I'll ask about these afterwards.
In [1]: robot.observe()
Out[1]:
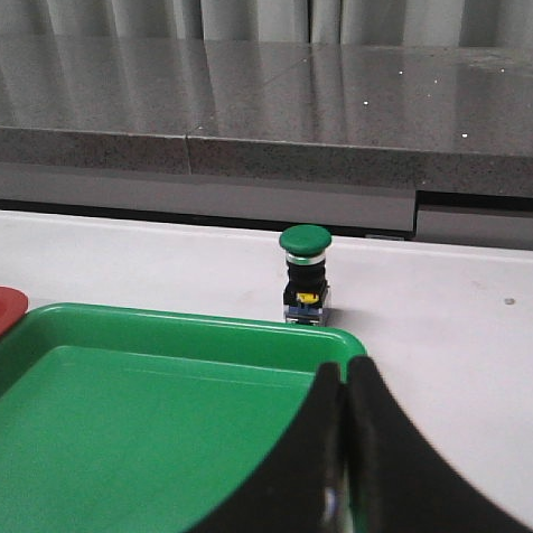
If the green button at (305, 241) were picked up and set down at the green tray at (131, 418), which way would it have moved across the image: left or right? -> Left
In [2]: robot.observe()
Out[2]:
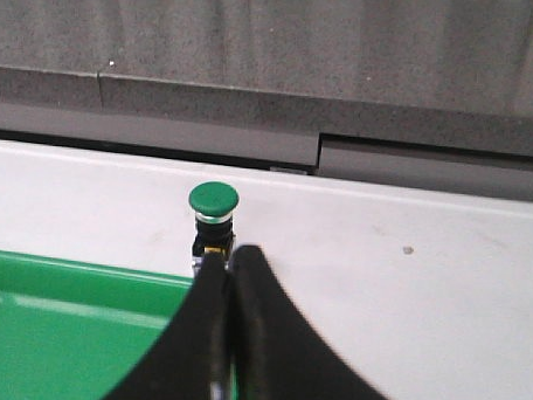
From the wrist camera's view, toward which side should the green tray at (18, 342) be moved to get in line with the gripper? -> Right
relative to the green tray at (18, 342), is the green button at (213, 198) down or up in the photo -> Up
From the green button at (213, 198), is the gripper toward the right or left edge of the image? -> Right
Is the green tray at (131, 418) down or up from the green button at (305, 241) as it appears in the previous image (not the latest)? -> Down
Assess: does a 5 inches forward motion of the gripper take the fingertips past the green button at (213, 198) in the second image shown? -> No
